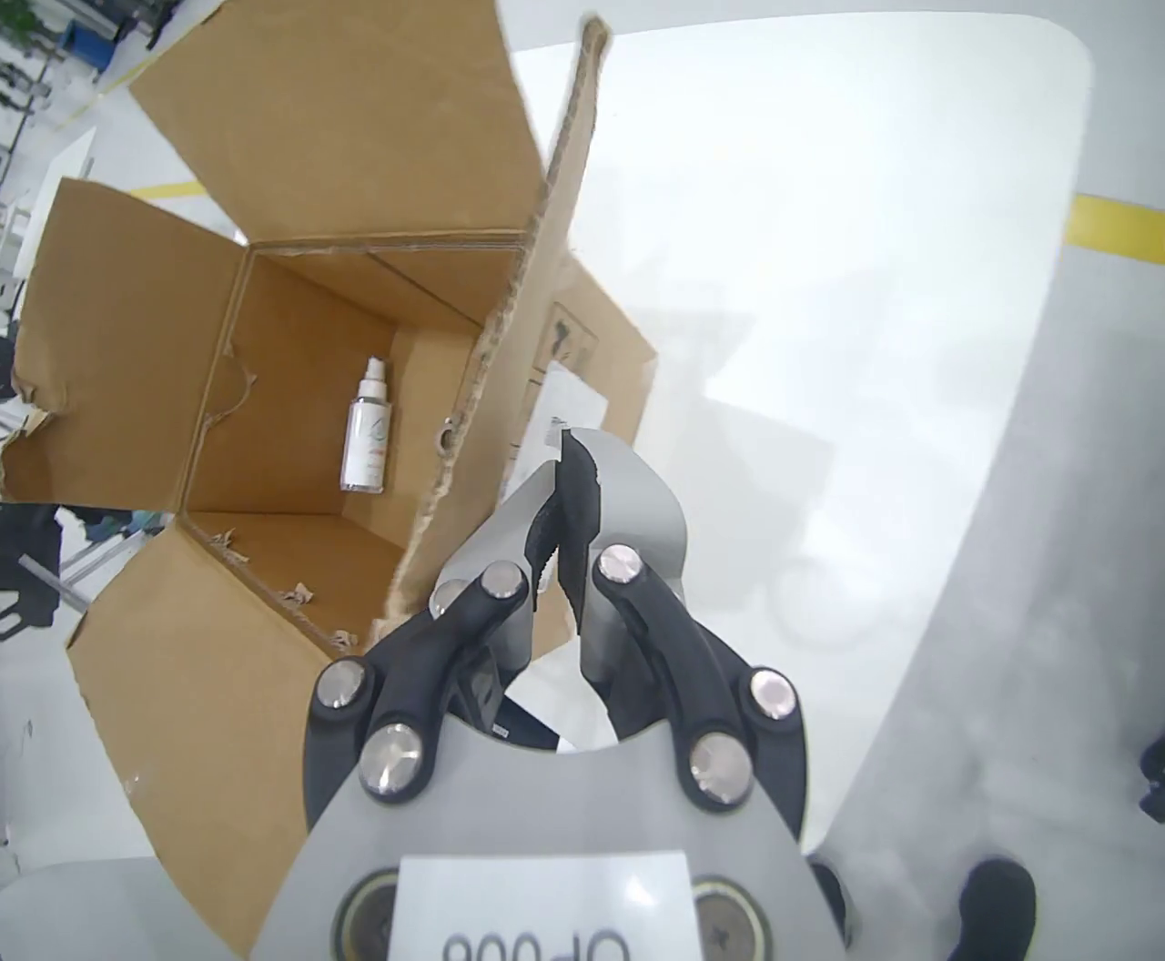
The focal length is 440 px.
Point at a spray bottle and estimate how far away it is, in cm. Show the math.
Position in the image: (370, 428)
Edges: (360, 492), (376, 356)
Size in pixels = sqrt((376 - 360)^2 + (492 - 356)^2) = 137 px
Physical size ≈ 13.7 cm
Distance = focal length * physical size / size in pixels = 440 * 13.7 / 137 = 44.0 cm
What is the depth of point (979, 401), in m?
0.235
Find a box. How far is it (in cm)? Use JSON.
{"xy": [300, 118], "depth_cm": 20.6}
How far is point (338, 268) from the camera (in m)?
0.329
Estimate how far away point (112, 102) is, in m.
3.535
